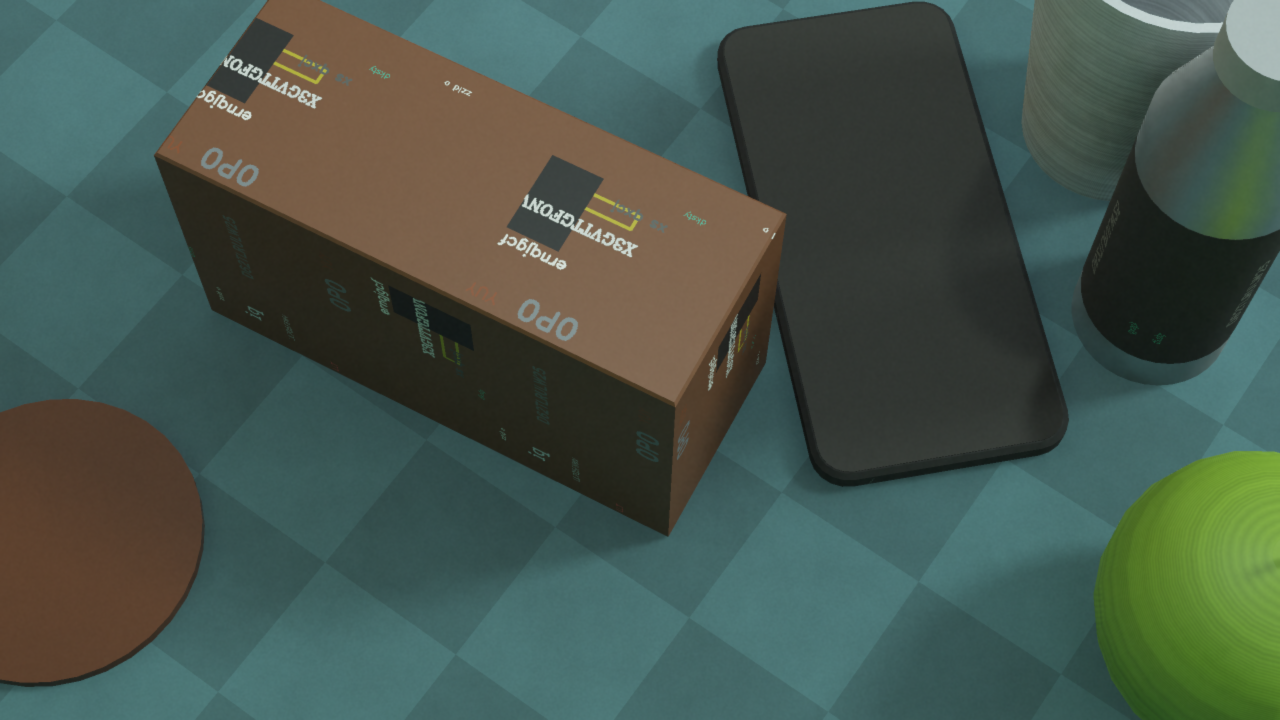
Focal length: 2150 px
In terms of distance to the camera, which is greater: the box near (476,254) or the phone near (890,246)? the phone
What distance separates point (896,175) from the camera? No need to be exact. about 665 mm
Figure out whether point (794,54) or point (730,270) is nearer the camera. point (730,270)
Quick check: how far is the box near (476,254) from the phone near (890,246)? No need to be exact. about 153 mm
For the log: distance between point (720,432) and point (730,270)? No need to be exact. about 81 mm
Where along the depth axis is point (720,432), counting from the camera? No need to be exact. about 624 mm
Would point (1058,223) be more than 1200 mm from the camera in this shot? (Y/N) N
